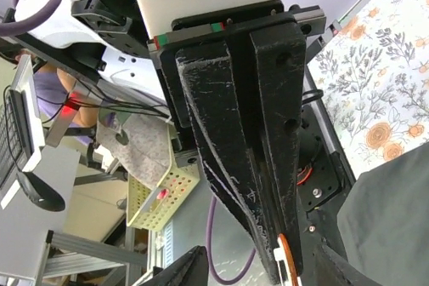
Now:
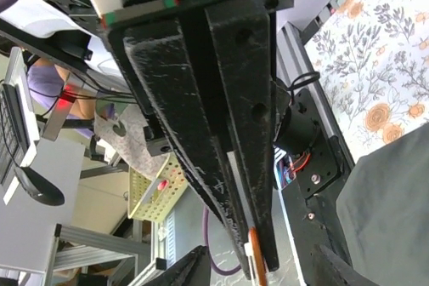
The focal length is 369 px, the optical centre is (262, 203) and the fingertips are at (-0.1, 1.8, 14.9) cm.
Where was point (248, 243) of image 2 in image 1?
[279, 248]
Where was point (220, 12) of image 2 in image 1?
[264, 36]
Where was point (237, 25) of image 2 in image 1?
[279, 48]
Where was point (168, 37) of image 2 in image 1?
[218, 57]
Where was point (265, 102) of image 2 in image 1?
[297, 118]
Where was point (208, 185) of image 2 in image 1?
[241, 193]
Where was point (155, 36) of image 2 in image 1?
[206, 56]
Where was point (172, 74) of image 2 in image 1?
[216, 91]
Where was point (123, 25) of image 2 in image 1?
[176, 46]
